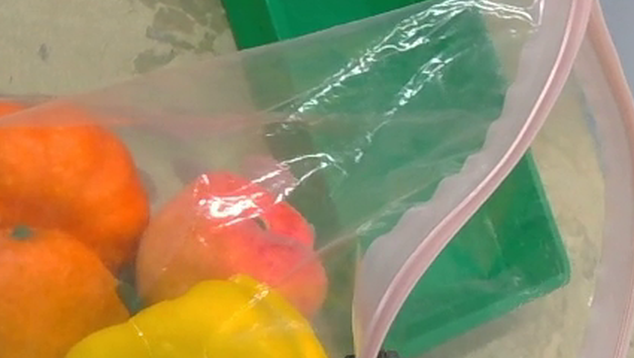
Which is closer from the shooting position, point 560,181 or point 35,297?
point 35,297

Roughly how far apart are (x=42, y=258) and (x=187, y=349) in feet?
0.243

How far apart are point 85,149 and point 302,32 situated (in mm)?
304

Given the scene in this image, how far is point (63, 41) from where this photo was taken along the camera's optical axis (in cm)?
41.1

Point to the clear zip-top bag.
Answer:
(257, 115)

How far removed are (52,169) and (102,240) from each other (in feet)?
0.100

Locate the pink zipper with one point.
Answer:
(466, 191)

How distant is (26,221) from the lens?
244mm

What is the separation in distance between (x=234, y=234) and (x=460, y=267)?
333 millimetres

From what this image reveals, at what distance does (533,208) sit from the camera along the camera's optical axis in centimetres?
55.5

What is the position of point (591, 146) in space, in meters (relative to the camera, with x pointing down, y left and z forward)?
(-0.041, -0.342, 0.770)

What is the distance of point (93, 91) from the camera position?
397 mm

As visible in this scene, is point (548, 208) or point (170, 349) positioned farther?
point (548, 208)

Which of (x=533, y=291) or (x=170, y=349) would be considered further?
(x=533, y=291)

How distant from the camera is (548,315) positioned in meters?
0.602

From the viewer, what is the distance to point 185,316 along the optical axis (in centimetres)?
19.5

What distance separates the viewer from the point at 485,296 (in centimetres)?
50.6

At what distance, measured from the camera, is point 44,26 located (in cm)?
40.8

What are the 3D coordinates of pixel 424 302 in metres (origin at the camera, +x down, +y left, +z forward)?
(0.095, -0.083, 0.483)
